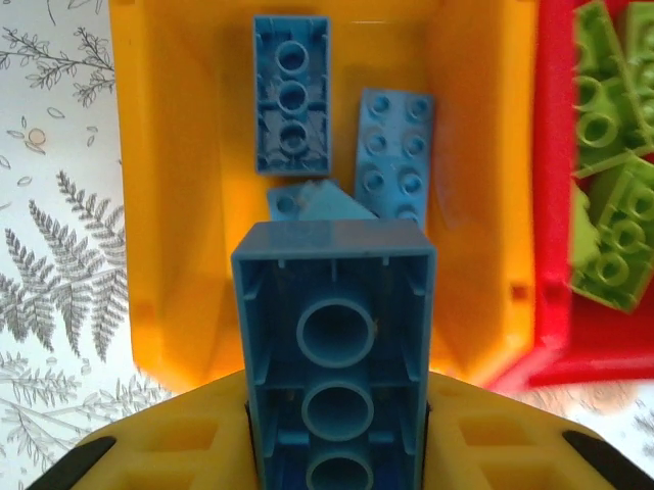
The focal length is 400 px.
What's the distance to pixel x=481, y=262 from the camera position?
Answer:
133 millimeters
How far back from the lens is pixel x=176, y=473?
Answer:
57 millimeters
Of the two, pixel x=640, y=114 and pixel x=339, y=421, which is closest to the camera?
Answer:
pixel x=339, y=421
